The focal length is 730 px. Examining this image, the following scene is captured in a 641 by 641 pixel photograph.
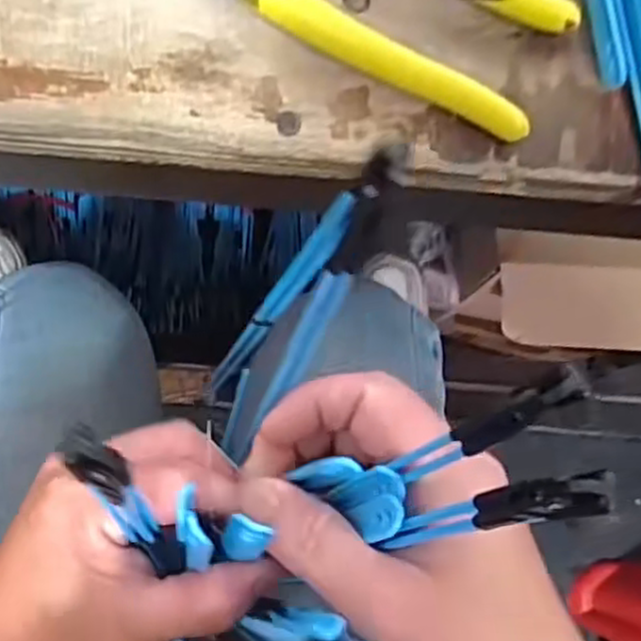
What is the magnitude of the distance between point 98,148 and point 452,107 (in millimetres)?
121

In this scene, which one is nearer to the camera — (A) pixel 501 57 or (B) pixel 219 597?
(B) pixel 219 597

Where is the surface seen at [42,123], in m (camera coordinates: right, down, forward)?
(-0.095, -0.066, 0.254)

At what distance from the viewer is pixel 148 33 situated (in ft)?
0.88

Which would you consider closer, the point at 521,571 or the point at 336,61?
the point at 521,571

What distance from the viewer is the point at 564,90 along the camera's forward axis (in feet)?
0.98

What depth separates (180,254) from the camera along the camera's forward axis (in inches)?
37.78

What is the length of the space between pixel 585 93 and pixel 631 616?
36.12 inches

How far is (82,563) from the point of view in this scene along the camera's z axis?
20.4 cm

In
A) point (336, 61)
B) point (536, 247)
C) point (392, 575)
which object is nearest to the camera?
point (392, 575)

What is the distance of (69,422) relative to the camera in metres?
0.38

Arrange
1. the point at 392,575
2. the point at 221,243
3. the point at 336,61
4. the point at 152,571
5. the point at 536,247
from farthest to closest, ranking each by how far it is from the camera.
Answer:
the point at 221,243 > the point at 536,247 > the point at 336,61 > the point at 152,571 > the point at 392,575

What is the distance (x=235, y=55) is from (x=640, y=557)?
1.11 metres

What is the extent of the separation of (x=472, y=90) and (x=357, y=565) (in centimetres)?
16.4

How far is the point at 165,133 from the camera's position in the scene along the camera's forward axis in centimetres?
26.2

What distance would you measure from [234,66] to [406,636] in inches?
7.66

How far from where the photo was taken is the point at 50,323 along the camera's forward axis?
0.40 metres

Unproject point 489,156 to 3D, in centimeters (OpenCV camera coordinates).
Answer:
(5.4, -5.3, 28.9)

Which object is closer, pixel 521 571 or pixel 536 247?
pixel 521 571

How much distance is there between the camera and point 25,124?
0.25 m

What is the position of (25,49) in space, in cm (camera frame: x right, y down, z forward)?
(-10.1, -9.0, 25.6)

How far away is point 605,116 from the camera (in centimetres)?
30.1

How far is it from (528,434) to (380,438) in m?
1.00
